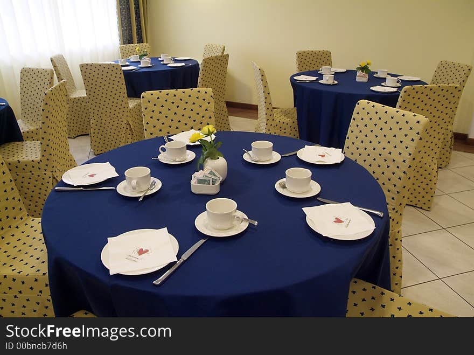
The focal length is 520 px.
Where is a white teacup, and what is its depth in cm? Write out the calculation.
Location: (221, 213)
Edge pixels: (221, 198), (222, 229)
Apparent size = √((222 − 221)² + (229 − 198)²) = 31 px
True size ≈ 9.0 cm
Distance from the camera = focal length × true size / apparent size = 520 × 9.0 / 31 = 151.0 cm
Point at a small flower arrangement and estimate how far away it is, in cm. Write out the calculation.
Location: (207, 144)
Edge pixels: (203, 126), (210, 158)
Apparent size = √((210 − 203)² + (158 − 126)²) = 33 px
True size ≈ 10.9 cm
Distance from the camera = focal length × true size / apparent size = 520 × 10.9 / 33 = 171.8 cm
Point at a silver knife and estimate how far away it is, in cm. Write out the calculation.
Location: (356, 207)
Edge pixels: (316, 198), (383, 214)
Apparent size = √((383 − 316)² + (214 − 198)²) = 69 px
True size ≈ 20.7 cm
Distance from the camera = focal length × true size / apparent size = 520 × 20.7 / 69 = 156.0 cm
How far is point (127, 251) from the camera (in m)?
1.40
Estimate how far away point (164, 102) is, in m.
2.42
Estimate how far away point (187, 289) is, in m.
1.30
